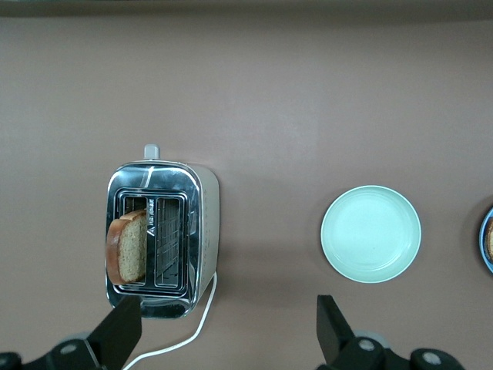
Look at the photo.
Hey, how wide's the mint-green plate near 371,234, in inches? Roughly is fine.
approx. 8 in
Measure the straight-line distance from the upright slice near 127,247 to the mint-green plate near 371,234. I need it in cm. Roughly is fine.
approx. 47 cm
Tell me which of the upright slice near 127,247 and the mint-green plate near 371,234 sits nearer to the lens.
the upright slice
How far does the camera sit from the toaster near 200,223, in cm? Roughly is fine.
approx. 46 cm
